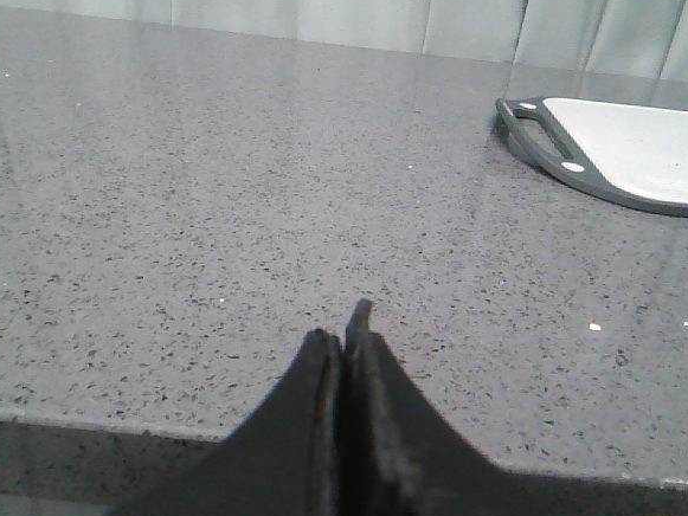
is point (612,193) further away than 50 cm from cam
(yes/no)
no
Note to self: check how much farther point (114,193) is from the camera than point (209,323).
8.9 cm
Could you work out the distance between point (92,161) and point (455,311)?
23.6 cm
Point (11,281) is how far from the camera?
24.1 cm
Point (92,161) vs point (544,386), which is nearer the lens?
point (544,386)
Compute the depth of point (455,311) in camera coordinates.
25.1 cm
